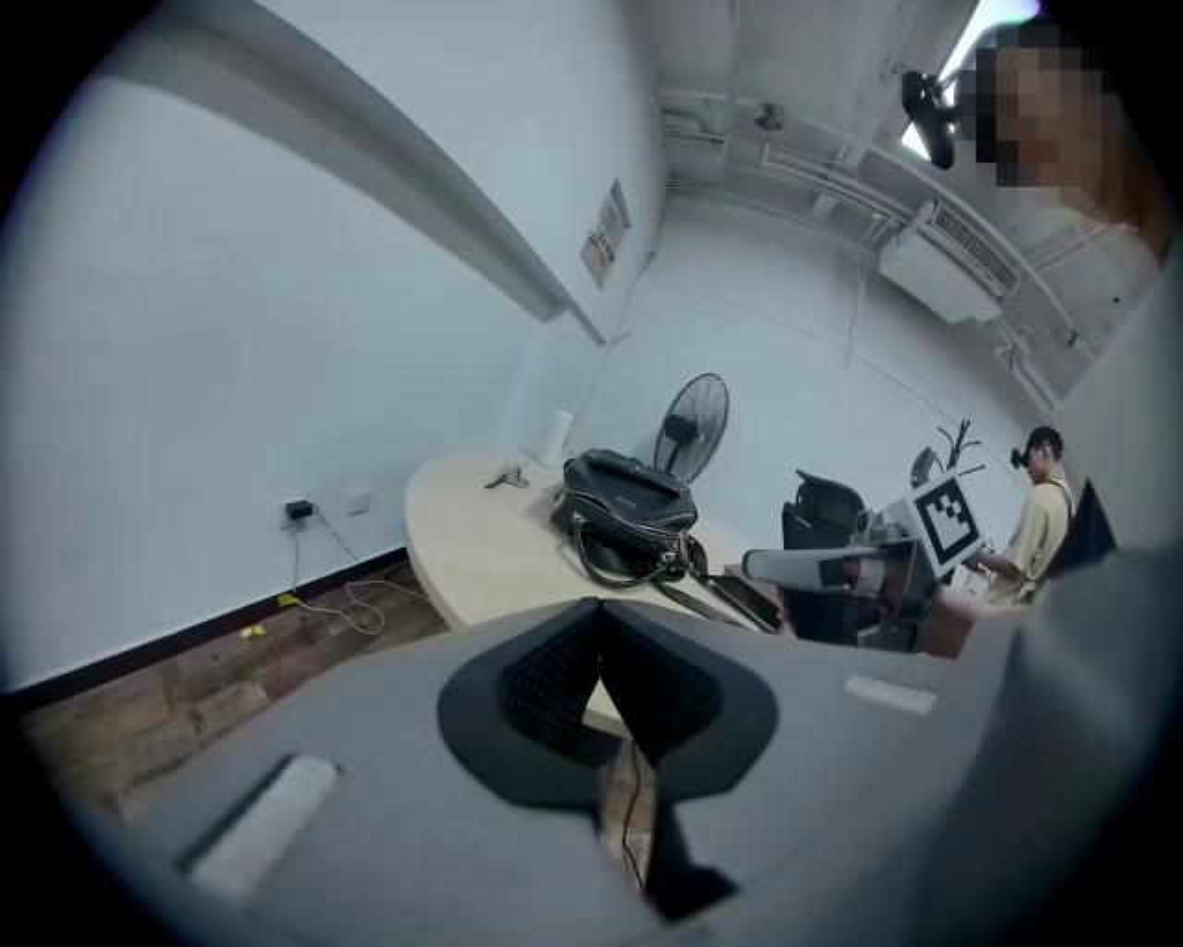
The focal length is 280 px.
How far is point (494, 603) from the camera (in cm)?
25.2
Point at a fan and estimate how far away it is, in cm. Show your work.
Location: (695, 418)
Opposite edges: (667, 412), (720, 438)
Apparent size = √((720 − 667)² + (438 − 412)²) = 59 px
Actual size ≈ 37.7 cm
Distance = focal length × actual size ÷ apparent size = 280 × 37.7 ÷ 59 = 178.9 cm
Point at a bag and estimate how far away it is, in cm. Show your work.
Location: (631, 515)
Opposite edges: (557, 505), (690, 540)
Apparent size = √((690 − 557)² + (540 − 505)²) = 138 px
Actual size ≈ 21.7 cm
Distance = focal length × actual size ÷ apparent size = 280 × 21.7 ÷ 138 = 44.0 cm
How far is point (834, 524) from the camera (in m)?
0.699
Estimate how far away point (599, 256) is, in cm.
136.2
